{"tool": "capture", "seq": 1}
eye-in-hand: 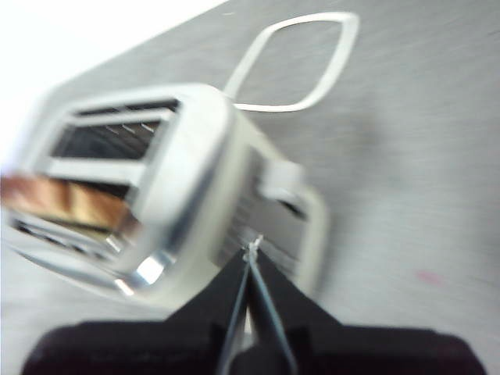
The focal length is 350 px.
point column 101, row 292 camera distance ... 0.22 metres
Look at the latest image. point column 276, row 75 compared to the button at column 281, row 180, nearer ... the button at column 281, row 180
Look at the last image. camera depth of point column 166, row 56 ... 0.70 metres
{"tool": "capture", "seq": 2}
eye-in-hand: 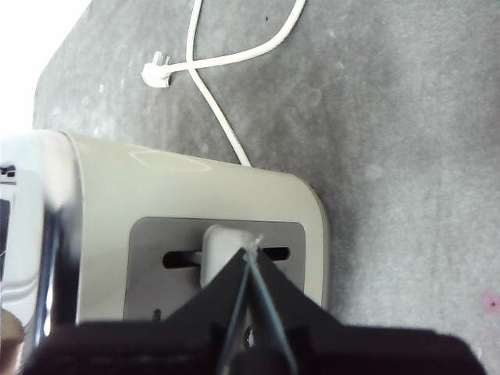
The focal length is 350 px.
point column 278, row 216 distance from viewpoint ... 0.19 metres
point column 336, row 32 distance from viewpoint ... 0.26 metres
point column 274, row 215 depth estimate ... 0.19 metres
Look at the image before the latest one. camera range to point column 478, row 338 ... 0.25 metres
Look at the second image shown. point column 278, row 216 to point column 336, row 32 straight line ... 0.15 metres
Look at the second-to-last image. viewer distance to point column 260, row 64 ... 0.53 metres
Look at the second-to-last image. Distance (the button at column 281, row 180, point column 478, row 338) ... 0.18 metres
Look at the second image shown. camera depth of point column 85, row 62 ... 0.64 metres
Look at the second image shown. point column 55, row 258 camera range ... 0.12 metres
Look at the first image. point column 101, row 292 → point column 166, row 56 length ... 0.58 metres
